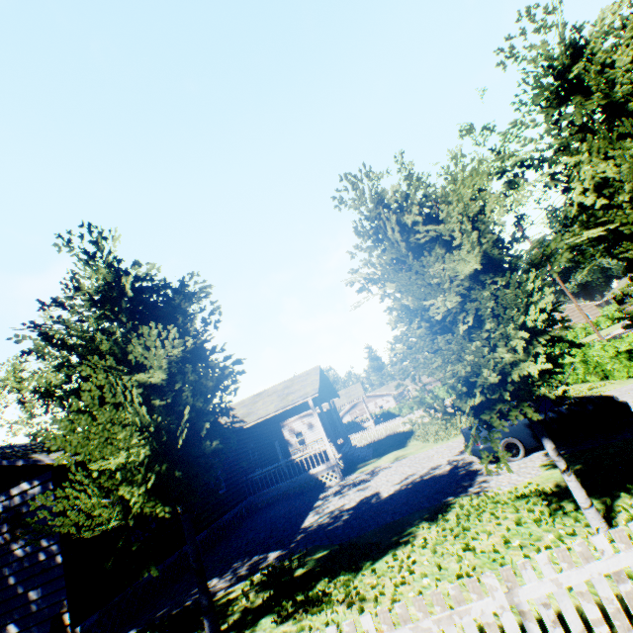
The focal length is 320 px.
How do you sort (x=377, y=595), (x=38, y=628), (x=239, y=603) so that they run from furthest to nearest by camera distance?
1. (x=38, y=628)
2. (x=239, y=603)
3. (x=377, y=595)

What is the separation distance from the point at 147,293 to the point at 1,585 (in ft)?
25.1

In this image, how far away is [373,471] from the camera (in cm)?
1516

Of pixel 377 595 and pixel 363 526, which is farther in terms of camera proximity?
pixel 363 526

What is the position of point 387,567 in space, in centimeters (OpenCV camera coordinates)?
(129, 458, 579)

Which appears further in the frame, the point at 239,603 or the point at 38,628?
the point at 38,628

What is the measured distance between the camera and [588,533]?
16.0ft

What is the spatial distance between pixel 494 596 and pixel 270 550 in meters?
7.60

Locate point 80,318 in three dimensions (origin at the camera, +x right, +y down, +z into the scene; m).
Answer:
(-4.73, 0.05, 6.35)

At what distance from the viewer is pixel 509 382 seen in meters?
4.93

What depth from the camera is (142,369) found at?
6.39 metres

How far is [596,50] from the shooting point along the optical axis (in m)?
5.85

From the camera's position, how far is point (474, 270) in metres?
5.34

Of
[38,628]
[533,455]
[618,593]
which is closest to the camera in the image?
[618,593]

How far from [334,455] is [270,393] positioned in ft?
20.3

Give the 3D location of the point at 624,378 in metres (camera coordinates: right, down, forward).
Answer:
(16.37, 3.28, 16.81)

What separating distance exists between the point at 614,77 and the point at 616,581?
803 centimetres

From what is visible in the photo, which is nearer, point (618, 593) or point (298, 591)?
point (618, 593)

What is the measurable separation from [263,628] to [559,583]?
4498mm

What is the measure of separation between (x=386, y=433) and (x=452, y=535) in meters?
24.3

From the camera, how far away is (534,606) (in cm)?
407

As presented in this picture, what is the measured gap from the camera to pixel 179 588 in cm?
880

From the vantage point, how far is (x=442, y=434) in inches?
750
